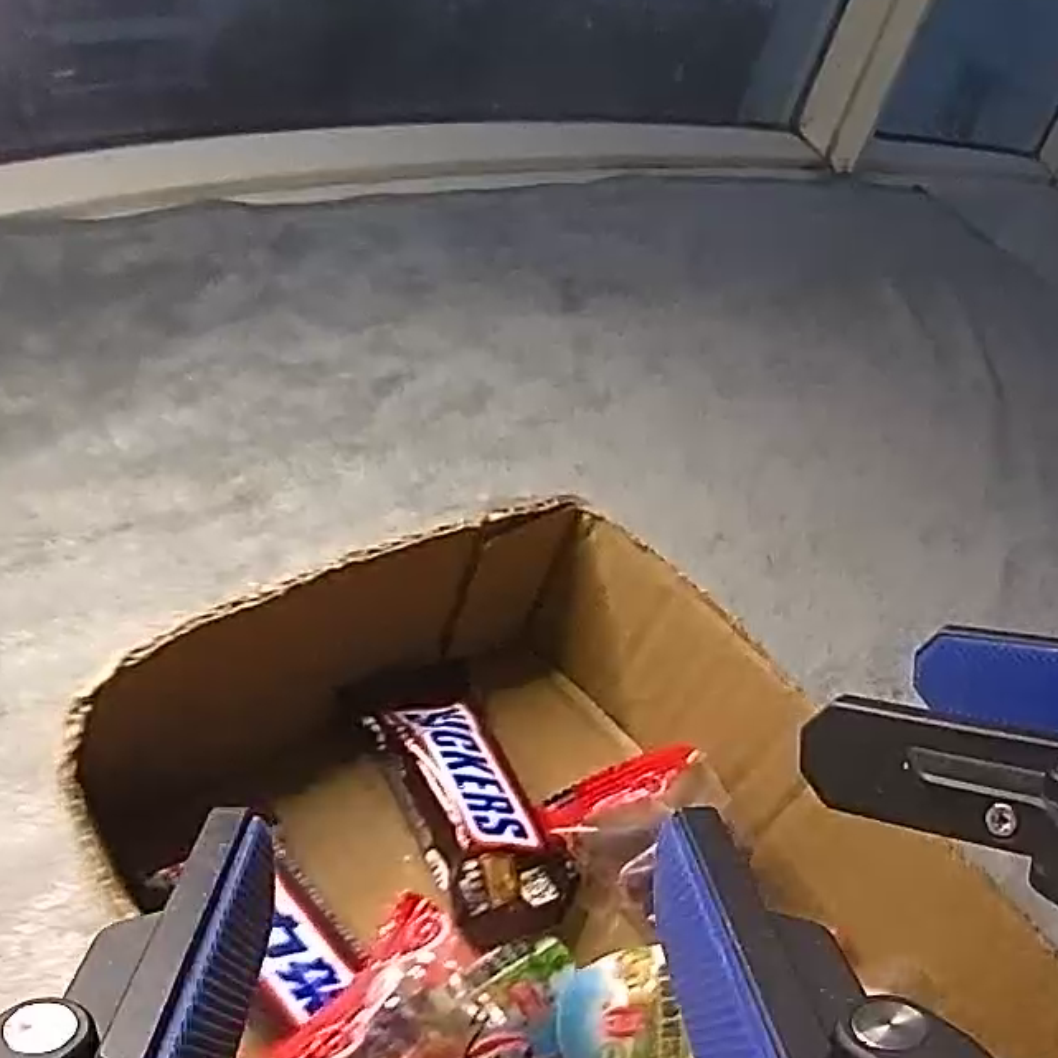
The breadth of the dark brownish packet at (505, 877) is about 3.0 centimetres.
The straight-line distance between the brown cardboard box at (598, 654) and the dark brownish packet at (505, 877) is 8.7 centimetres.
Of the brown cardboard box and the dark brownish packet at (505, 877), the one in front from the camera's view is the dark brownish packet.
